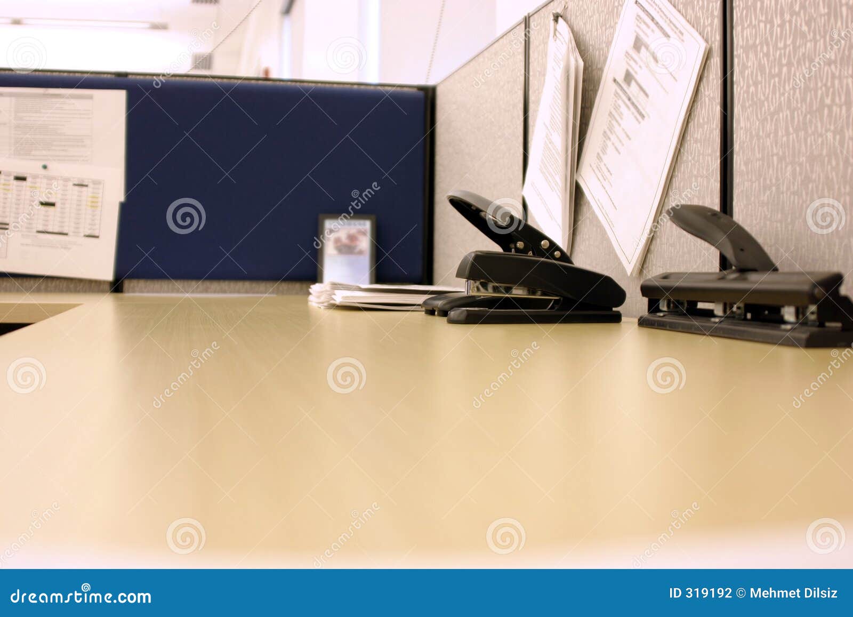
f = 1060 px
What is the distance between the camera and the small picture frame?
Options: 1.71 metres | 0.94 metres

1.71 metres

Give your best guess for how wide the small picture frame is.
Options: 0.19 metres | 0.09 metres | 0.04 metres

0.09 metres

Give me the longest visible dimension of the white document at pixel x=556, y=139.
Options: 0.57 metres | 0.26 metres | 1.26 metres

0.26 metres

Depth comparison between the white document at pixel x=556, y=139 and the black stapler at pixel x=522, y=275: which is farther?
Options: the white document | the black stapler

the white document

